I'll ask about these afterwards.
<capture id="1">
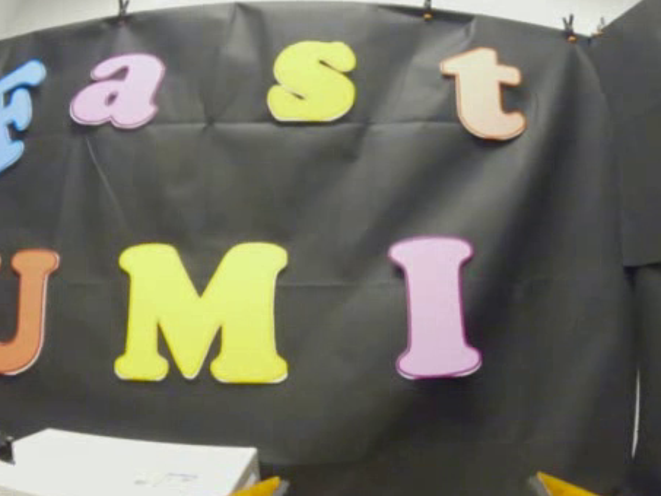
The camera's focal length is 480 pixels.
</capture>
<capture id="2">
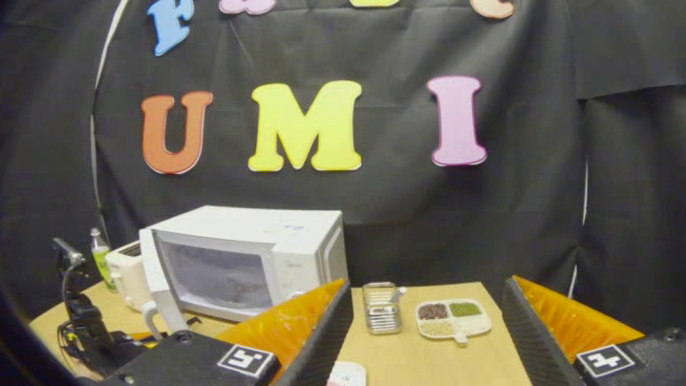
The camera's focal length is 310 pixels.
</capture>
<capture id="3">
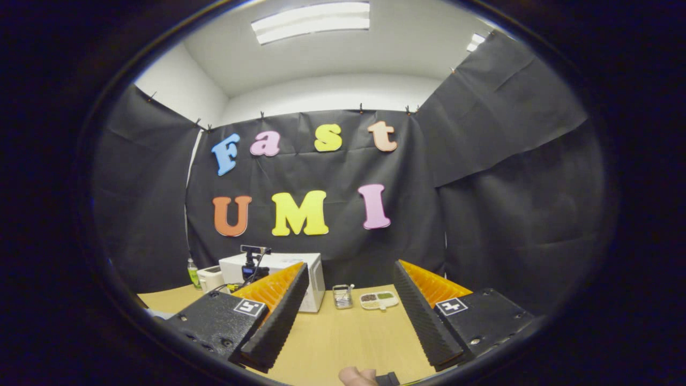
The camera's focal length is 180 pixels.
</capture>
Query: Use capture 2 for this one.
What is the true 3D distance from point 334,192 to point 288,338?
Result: 0.802 m
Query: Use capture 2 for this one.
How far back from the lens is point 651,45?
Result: 0.375 m
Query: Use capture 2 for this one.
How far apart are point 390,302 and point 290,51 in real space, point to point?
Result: 0.851 m
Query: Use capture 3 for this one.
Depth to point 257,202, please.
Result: 1.001 m
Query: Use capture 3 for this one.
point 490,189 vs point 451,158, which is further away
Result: point 451,158
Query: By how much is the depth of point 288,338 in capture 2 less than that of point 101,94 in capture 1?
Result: 0.859 m
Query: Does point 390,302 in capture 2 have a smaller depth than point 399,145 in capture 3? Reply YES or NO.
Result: YES
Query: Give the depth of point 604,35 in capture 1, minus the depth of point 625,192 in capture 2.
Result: 0.346 m
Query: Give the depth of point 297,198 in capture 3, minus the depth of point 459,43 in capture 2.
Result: 0.236 m
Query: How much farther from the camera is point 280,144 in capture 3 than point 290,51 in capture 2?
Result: 0.234 m
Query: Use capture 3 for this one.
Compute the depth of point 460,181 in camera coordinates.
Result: 0.813 m
